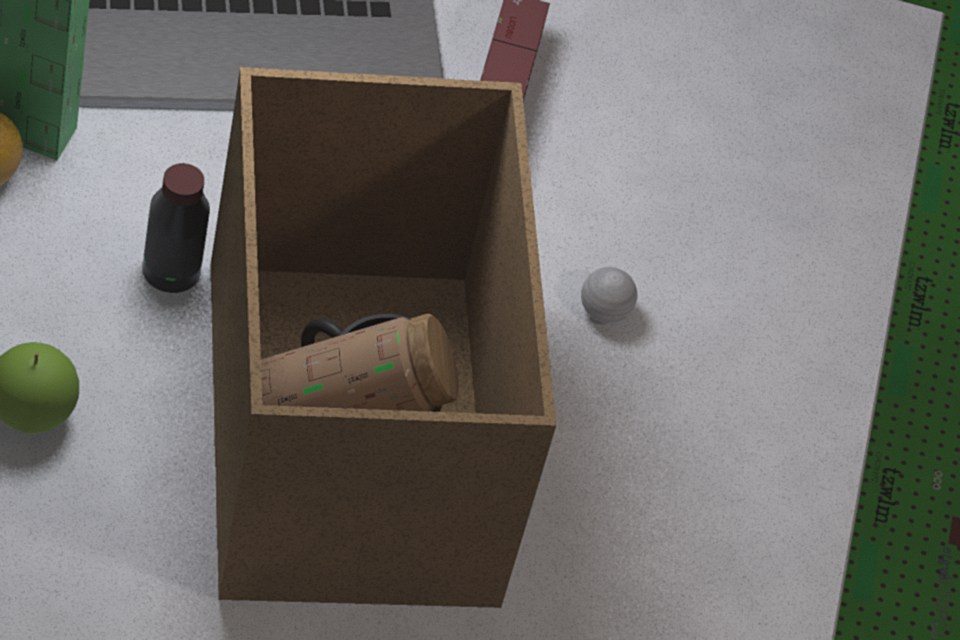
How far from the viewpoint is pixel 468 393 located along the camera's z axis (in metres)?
2.410

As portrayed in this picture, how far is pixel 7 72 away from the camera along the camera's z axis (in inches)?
95.69

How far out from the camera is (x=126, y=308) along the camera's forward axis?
2411 millimetres

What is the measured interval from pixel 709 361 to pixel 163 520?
44.5 centimetres

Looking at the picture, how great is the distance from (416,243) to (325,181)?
101 millimetres

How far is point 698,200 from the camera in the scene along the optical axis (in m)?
2.568

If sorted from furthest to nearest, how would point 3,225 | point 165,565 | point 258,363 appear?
point 3,225 → point 165,565 → point 258,363

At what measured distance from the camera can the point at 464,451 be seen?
2147 mm

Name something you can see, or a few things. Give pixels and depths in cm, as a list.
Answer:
- bottle (176, 230): 237.0 cm
- jar (368, 369): 220.1 cm

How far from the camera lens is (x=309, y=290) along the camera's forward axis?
2.446 m

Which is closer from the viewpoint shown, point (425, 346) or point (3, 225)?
point (425, 346)

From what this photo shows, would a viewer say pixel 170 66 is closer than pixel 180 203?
No

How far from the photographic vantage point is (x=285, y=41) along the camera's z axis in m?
2.585

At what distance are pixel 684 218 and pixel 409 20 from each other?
27.9 cm

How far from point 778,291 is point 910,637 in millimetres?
871

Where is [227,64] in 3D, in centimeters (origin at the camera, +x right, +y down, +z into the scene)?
(-19.8, -20.1, 256.0)

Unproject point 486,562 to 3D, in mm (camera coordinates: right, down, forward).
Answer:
(4, 168, 2254)

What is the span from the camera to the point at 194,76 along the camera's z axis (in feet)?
8.356
